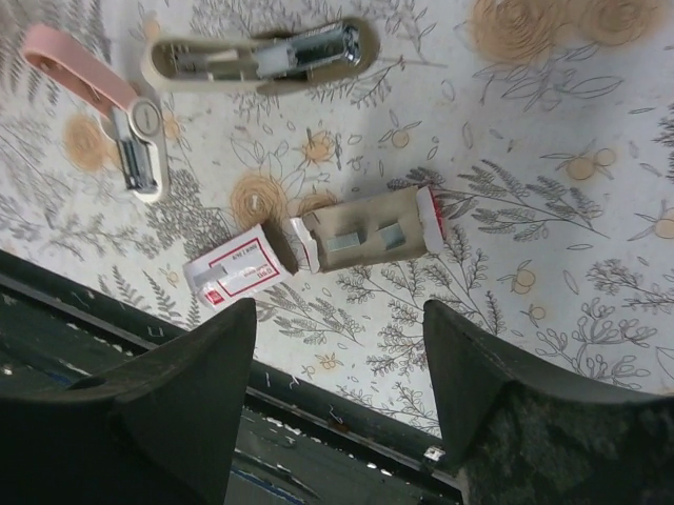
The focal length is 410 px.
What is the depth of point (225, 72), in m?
0.203
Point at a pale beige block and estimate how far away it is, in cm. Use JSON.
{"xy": [262, 55], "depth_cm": 21.4}
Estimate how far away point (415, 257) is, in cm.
22.5
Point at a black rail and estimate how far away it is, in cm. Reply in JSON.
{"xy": [319, 439], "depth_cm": 28.8}
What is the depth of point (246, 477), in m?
0.317
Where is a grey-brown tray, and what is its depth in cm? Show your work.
Pixel: (369, 234)
Edges: (305, 248), (436, 216)
Span in pixels = √((436 − 305)² + (248 − 216)²) = 135 px
Real span ≈ 8.0 cm
Distance from the camera = focal length × real span / span in pixels = 410 × 8.0 / 135 = 24.3 cm
